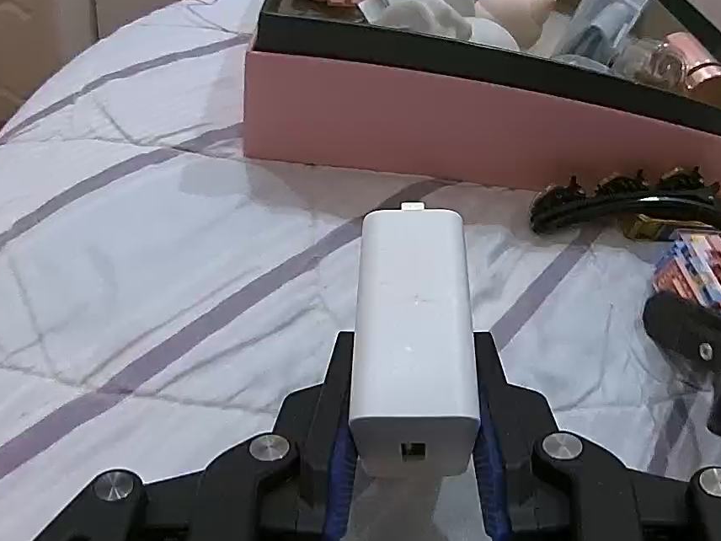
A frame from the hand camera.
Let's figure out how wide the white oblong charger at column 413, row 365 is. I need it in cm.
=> Approximately 2.2 centimetres.
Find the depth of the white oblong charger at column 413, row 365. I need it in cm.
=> Approximately 9.0 centimetres.
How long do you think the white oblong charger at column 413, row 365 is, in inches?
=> Approximately 2.3 inches.
